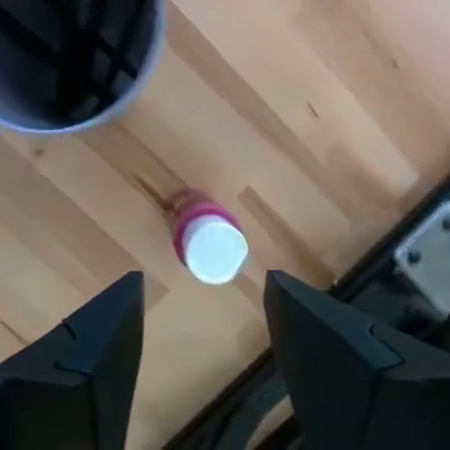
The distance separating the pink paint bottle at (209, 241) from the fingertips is 2.4 in.
